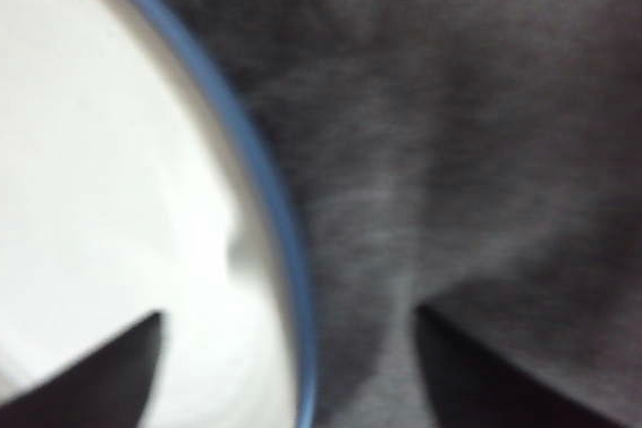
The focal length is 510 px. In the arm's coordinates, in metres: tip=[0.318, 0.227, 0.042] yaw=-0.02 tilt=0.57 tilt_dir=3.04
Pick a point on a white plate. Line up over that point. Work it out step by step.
White plate: at (66, 158)
Spot straight below the gripper: (293, 324)
Error right in the image: about -0.078 m
Error up in the image: about 0.029 m
Image right, in the arm's axes = (cos(yaw), sin(yaw)) = (cos(-0.02), sin(-0.02)) = (1.000, -0.020)
Image up, in the arm's axes = (-sin(yaw), cos(yaw)) = (0.020, 1.000)
Move = error right * image right + error up * image up = -0.078 * (1.000, -0.020) + 0.029 * (0.020, 1.000) = (-0.077, 0.031) m
Goal = tip + move = (0.318, 0.227) + (-0.077, 0.031) = (0.241, 0.258) m
Distance to move = sqrt((-0.077)^2 + 0.031^2) = 0.083 m
Lined up to begin with (within 0.02 m)? 0.083 >= 0.02, so no
